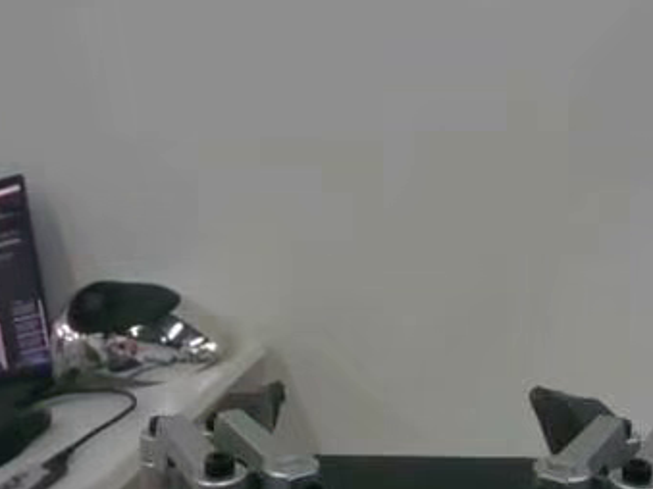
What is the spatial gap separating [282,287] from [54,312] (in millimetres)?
290

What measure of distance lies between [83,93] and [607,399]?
67.9 cm

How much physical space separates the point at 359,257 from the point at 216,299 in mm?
176

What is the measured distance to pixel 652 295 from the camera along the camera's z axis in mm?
623

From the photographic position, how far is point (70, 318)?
70.2 cm

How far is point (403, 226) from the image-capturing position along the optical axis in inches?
26.84

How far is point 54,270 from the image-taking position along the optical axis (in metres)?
0.796

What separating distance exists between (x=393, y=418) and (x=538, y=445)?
0.161m

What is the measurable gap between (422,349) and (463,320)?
2.18 inches

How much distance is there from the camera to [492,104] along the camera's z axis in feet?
2.113

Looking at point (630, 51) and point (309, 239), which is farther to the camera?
point (309, 239)

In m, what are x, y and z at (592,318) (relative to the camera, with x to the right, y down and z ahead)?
(0.279, 0.078, 0.642)

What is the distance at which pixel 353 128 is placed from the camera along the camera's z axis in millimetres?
684

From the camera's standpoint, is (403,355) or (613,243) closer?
(613,243)

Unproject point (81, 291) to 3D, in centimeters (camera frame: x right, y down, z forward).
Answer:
(-26.2, 5.1, 71.0)

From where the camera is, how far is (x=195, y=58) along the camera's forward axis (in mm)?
721

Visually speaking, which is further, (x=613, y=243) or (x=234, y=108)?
(x=234, y=108)

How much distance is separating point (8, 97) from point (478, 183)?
56.1 cm

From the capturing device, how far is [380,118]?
675 mm

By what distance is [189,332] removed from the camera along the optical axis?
70.2 cm

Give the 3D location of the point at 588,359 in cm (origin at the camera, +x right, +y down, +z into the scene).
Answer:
(27.7, 12.1, 64.7)

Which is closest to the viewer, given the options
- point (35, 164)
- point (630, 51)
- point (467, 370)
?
point (630, 51)

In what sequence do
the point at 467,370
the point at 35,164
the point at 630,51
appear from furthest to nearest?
the point at 35,164, the point at 467,370, the point at 630,51
